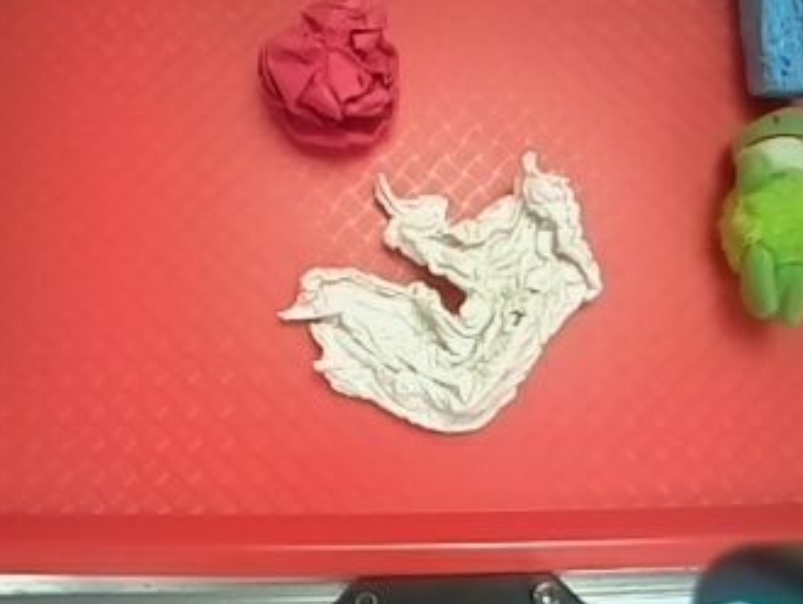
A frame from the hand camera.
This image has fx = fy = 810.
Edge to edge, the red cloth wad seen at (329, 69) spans 5.3 centimetres.
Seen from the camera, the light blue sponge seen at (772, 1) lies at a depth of 30.7 centimetres.
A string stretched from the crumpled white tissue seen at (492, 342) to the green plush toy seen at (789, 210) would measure 11.9 centimetres.
